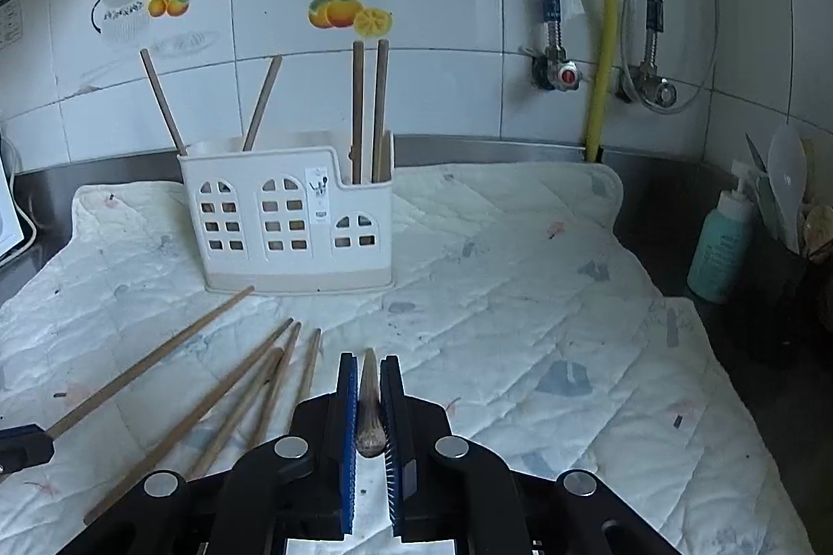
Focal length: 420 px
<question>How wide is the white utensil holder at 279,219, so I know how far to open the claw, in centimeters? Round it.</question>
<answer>About 19 cm</answer>
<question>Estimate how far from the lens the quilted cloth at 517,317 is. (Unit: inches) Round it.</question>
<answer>About 14 in</answer>
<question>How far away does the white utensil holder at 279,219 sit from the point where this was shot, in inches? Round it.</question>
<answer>About 14 in</answer>
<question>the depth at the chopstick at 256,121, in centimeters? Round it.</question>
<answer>About 32 cm</answer>
